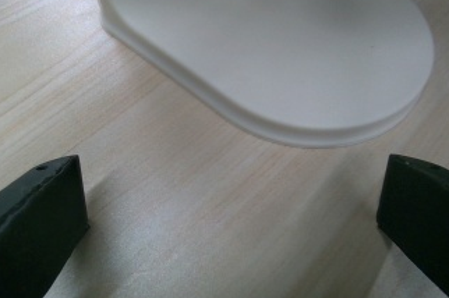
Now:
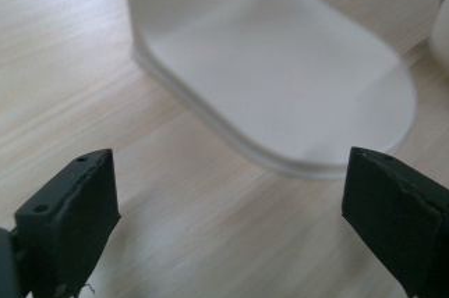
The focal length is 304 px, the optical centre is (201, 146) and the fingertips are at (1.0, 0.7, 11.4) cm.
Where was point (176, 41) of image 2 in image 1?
[147, 3]
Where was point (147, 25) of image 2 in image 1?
out of view
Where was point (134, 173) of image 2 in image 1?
[113, 158]
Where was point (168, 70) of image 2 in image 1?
[141, 37]
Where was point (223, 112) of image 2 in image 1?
[209, 77]
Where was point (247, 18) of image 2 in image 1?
out of view
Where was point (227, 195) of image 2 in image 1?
[221, 171]
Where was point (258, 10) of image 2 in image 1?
out of view
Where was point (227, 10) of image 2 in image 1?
out of view
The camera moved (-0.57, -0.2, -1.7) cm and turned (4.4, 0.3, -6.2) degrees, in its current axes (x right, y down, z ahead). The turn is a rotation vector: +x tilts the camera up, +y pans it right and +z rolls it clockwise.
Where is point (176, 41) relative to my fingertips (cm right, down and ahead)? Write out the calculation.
Same point in image 1: (147, 3)
Lens distortion: small
With the camera's turn undone = (147, 3) rotated by (-4.4, -0.3, 6.2) degrees = (161, 26)
Parallax in x = 161 - 176 = -15 px
Pixels from centre = 161 - 201 = -40 px
Depth = (focal length * move right - pixels from centre * move ahead) / parallax = (304 * (-0.57) - (-40) * (-1.7)) / (-15) = (-173.28 - 68) / (-15) = -241.28 / (-15) = 16.1 cm
Right of the camera = (x - centre x) * depth / focal length = (176 - 201) * 16.1 / 304 = -1.3 cm
Down from the camera = (y - centre y) * depth / focal length = (41 - 146) * 16.1 / 304 = -5.6 cm
From the fingertips = (right, down, depth) - fingertips = (-1.3, -5.6, 16.1) - (1.0, 0.7, 11.4) = (-2.3, -6.3, 4.7) cm
Between the fingers? no
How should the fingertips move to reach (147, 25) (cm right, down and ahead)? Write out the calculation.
Same point in image 1: out of view, so can't triangulate
Depth: about 15.2 cm
Right of the camera = (x - centre x) * depth / focal length = (147 - 201) * 15.2 / 304 = -2.7 cm
Down from the camera = (y - centre y) * depth / focal length = (25 - 146) * 15.2 / 304 = -6.0 cm
From the fingertips = (right, down, depth) - fingertips = (-2.7, -6.0, 15.2) - (1.0, 0.7, 11.4) = (-3.7, -6.7, 3.8) cm
Between the fingers? no
